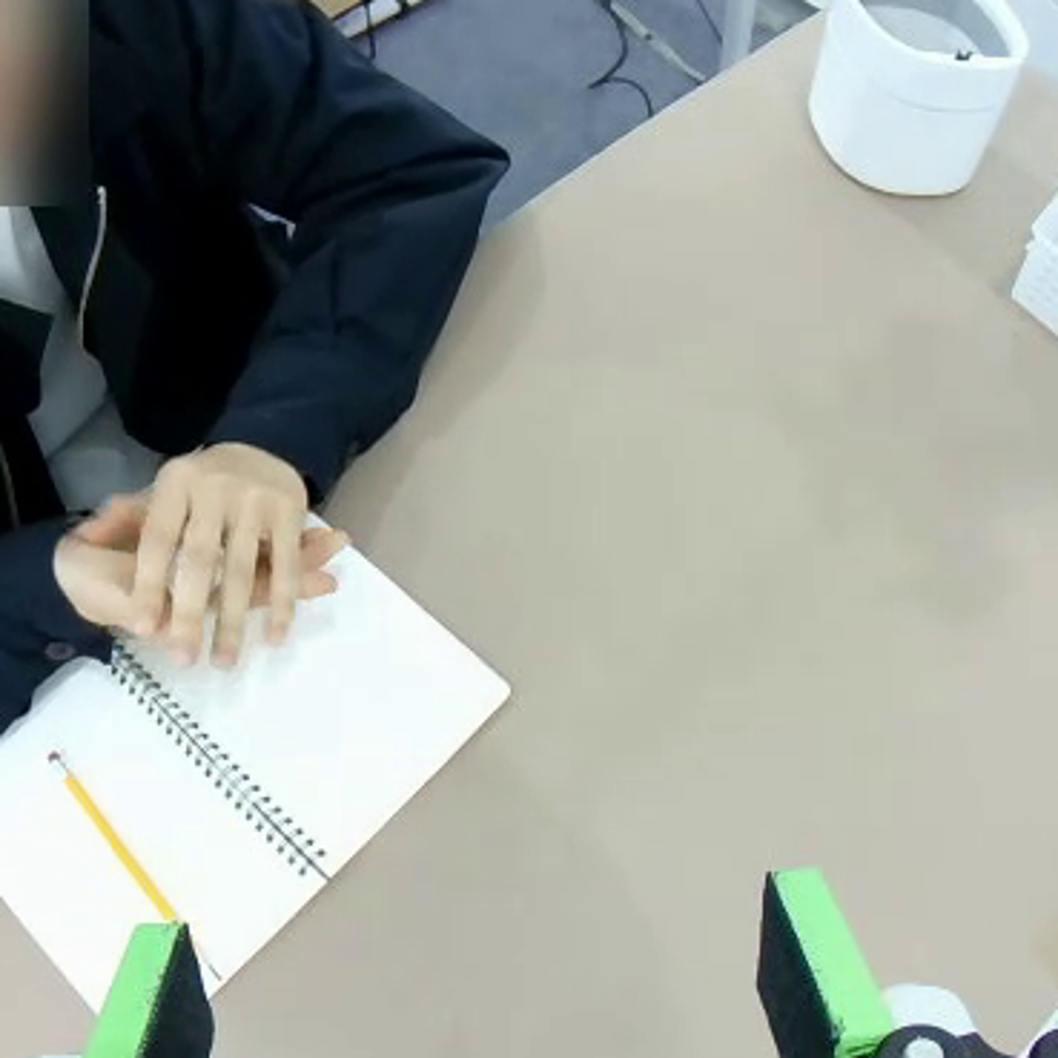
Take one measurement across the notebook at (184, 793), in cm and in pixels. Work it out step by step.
True size ≈ 28.5 cm
Opposite edges: (23, 923), (419, 606)
Apparent size = √((419 − 23)² + (923 − 606)²) = 507 px
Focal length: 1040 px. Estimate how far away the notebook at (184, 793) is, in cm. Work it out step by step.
Depth = focal length × true size ÷ apparent size = 1040 × 28.5 ÷ 507 = 58.5 cm
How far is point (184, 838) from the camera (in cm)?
54.4
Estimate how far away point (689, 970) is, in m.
0.497
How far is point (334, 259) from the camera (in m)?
0.595
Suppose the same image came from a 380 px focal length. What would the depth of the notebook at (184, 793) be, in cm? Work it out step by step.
Depth = focal length × true size ÷ apparent size = 380 × 28.5 ÷ 507 = 21.4 cm
